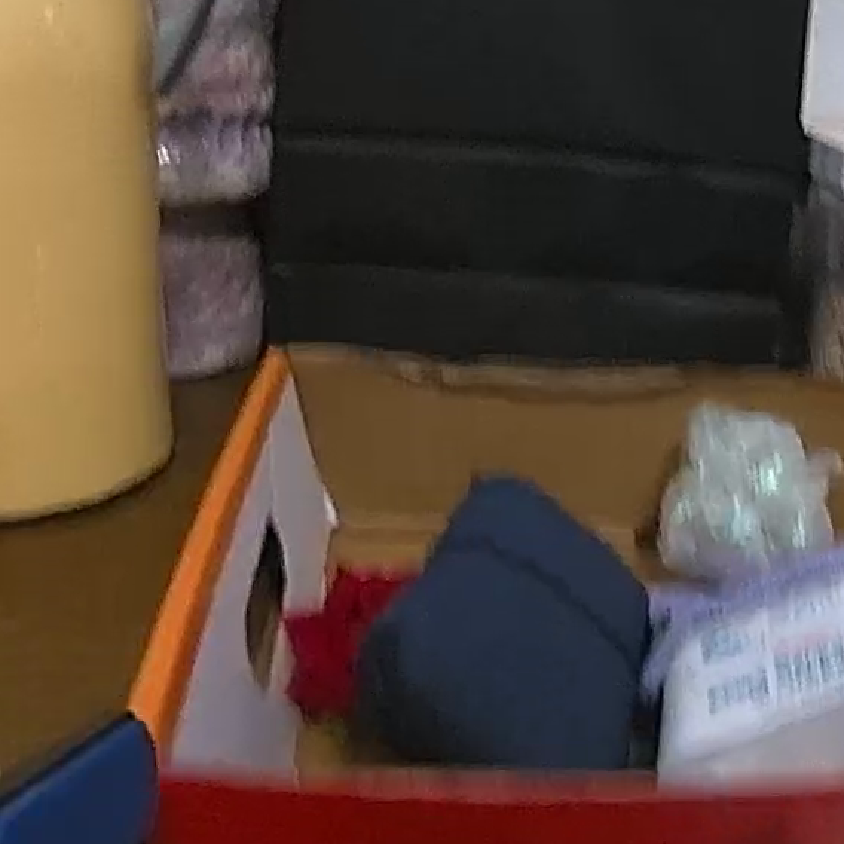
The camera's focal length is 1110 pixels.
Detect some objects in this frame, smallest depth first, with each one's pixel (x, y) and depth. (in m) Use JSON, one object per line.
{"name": "dark blue cloth", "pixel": [522, 638], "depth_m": 0.262}
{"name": "clear plastic wrap", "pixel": [746, 494], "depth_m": 0.359}

